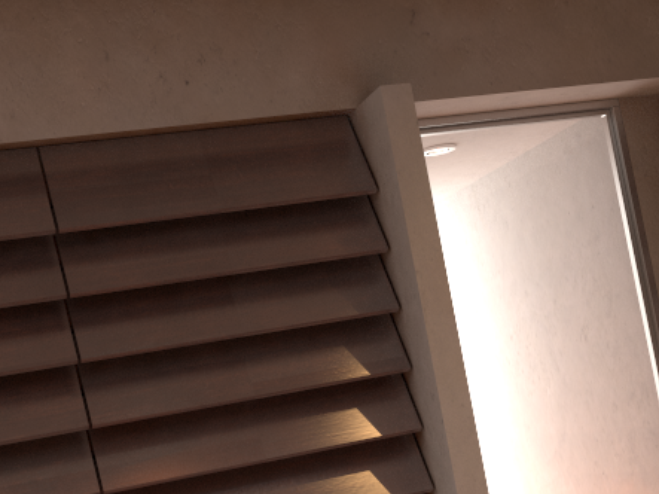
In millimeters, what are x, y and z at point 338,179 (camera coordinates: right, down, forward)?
(30, -211, 4151)

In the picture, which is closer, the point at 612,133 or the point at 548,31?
the point at 548,31

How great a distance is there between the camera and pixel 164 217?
3960mm

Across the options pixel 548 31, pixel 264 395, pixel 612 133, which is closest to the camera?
pixel 264 395

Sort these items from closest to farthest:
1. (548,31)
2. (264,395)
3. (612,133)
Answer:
1. (264,395)
2. (548,31)
3. (612,133)

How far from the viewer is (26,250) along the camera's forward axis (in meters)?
3.92

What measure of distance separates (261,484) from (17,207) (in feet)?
3.52

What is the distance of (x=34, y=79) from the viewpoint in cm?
400

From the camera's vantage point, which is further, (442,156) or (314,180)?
(442,156)

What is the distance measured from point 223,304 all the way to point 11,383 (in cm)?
65

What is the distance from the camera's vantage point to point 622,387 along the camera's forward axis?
4668mm

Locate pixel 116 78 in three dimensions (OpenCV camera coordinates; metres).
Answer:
(-0.64, -0.51, 4.07)

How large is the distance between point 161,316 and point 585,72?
169cm

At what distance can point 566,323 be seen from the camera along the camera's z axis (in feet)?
15.3

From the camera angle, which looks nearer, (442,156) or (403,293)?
(403,293)

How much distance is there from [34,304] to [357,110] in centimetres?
117

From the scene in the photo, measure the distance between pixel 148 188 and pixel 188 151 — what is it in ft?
0.66

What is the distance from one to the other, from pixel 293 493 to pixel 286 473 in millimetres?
70

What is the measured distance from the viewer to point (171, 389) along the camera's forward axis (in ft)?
12.8

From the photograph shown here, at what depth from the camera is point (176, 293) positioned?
4011mm

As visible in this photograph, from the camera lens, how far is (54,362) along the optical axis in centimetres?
380

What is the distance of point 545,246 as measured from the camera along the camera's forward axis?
184 inches

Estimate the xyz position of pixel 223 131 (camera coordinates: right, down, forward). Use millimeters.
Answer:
(-328, -361, 4210)
